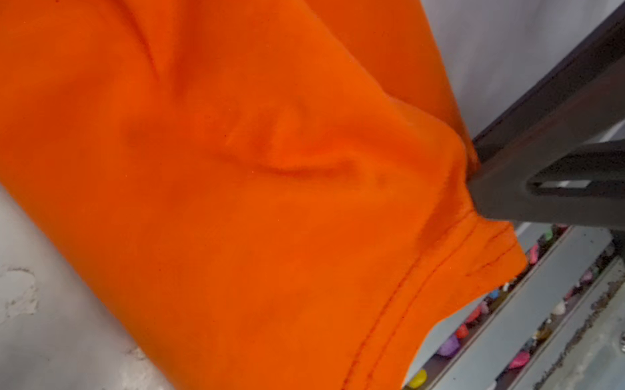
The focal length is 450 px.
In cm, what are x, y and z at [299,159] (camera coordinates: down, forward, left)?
(-1.0, 14.0, 0.5)

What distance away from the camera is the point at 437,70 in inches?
7.46

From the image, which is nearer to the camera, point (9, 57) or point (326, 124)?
point (9, 57)

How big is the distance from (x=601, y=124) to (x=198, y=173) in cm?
11.4

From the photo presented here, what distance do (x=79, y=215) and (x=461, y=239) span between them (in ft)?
0.423

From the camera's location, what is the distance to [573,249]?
0.259 metres

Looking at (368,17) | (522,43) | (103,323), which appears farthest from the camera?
(522,43)

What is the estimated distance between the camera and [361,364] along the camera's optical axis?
0.152 meters

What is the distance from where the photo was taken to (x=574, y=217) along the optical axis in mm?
171

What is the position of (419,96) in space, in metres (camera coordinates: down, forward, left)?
(-0.033, 0.184, -0.035)

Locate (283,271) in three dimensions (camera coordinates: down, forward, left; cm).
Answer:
(2.2, 14.0, 1.0)

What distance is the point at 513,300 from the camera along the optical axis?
0.772 ft

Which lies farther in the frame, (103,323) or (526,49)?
(526,49)

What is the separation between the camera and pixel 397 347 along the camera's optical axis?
161 mm

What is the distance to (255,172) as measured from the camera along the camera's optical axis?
0.445 ft

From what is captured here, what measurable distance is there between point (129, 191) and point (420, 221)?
3.83 inches

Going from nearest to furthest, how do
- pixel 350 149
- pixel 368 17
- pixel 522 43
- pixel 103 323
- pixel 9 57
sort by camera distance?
1. pixel 9 57
2. pixel 103 323
3. pixel 350 149
4. pixel 368 17
5. pixel 522 43

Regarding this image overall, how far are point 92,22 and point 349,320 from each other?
0.115 meters

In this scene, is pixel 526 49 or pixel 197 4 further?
pixel 526 49

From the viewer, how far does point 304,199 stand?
14.1cm

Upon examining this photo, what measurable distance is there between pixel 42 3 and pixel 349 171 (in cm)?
10.0

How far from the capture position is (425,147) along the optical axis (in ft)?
0.532

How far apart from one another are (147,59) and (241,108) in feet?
0.099
